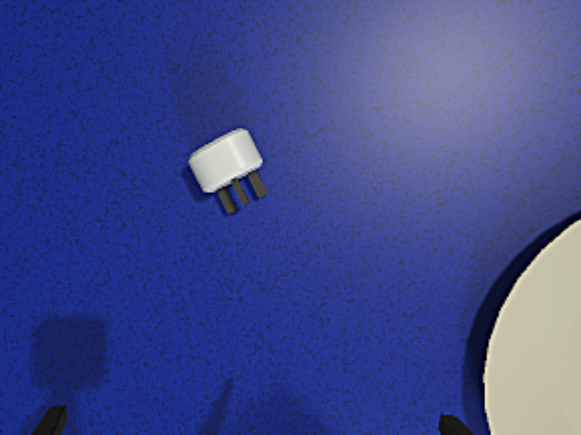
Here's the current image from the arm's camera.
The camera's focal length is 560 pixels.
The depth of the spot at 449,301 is 378 millimeters.
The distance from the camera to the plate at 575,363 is 376 millimeters.
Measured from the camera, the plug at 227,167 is 334 millimeters away.
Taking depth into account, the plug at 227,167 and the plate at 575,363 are 252 millimeters apart.
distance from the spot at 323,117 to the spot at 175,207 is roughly 112 millimeters
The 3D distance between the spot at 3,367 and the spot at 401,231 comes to 293 millimeters.
